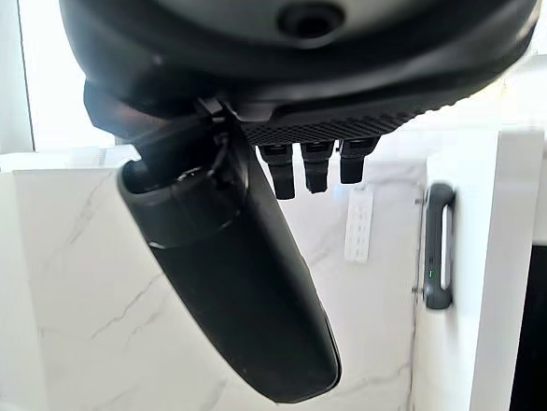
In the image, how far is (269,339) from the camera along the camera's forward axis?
0.07 m

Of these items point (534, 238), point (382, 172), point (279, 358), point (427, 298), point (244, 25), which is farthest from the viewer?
point (382, 172)

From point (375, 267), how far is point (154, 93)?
0.83 m

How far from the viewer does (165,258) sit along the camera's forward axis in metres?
0.06

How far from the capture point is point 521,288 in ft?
0.96

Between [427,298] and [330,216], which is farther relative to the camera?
[330,216]

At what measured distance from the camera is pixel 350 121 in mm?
71

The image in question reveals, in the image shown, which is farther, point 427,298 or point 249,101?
point 427,298

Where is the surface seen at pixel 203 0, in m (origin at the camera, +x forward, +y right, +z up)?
(0.043, -0.010, 0.031)

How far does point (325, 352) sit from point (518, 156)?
0.33 meters

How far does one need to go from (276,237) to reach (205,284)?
0.02 metres

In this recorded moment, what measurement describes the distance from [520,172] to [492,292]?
0.14 metres

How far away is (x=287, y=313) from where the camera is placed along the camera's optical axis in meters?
0.07

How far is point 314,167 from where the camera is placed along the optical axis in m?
0.17

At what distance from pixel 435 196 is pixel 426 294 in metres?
0.16

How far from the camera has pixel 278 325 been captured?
68 millimetres

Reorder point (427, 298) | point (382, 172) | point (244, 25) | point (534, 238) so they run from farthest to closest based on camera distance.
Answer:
1. point (382, 172)
2. point (427, 298)
3. point (534, 238)
4. point (244, 25)

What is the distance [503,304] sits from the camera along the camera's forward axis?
0.30 m

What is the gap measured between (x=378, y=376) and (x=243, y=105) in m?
0.99

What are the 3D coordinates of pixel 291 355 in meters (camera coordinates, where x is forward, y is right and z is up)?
(0.073, 0.005, -0.040)

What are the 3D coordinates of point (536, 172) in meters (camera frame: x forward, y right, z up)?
(0.280, 0.267, 0.034)

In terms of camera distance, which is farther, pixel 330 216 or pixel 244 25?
pixel 330 216

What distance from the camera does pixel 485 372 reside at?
0.32 m
